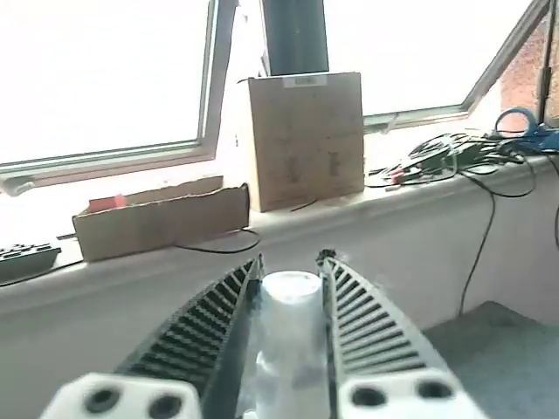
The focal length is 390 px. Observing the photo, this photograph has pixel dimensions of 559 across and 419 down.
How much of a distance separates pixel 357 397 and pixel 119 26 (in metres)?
0.915

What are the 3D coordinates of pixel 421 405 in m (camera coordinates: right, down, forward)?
(0.026, 0.035, 0.071)

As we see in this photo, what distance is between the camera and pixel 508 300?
0.808 m

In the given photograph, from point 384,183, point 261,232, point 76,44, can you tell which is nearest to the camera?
point 261,232

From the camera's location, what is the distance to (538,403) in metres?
0.507

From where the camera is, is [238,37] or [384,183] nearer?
[384,183]

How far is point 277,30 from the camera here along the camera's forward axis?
32.30 inches

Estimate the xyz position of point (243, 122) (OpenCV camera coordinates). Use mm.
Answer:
(-53, -128, 585)

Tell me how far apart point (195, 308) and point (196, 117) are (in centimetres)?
95.7

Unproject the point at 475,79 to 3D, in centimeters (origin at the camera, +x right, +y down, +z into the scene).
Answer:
(68.1, -44.6, 137.0)

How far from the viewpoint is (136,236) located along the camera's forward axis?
430 mm

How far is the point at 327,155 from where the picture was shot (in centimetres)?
61.1

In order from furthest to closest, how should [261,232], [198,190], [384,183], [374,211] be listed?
[384,183], [374,211], [198,190], [261,232]

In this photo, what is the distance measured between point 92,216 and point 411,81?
1132 mm

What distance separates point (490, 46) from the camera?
132.7cm

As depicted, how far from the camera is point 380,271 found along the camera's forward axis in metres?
0.644

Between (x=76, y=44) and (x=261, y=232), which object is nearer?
(x=261, y=232)

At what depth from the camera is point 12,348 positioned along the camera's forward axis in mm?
416

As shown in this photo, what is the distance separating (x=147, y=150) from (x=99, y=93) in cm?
16.3

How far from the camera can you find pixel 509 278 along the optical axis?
80.0cm

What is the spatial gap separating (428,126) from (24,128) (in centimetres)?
120.0

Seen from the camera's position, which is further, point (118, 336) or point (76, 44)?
point (76, 44)

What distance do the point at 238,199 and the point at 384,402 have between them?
1.271 ft
